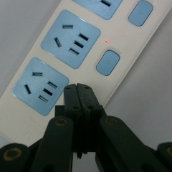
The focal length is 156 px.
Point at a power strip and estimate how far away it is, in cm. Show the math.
Pixel: (69, 61)
Edges: (39, 35), (117, 87)
Span in the image = √((117 − 39)² + (87 − 35)²) = 94 px
Actual span ≈ 7.0 cm
Distance = focal length × actual span / span in the image = 156 × 7.0 / 94 = 11.6 cm
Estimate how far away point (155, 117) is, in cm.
13.6
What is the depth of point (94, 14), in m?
0.114
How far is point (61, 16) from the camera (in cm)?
11.7
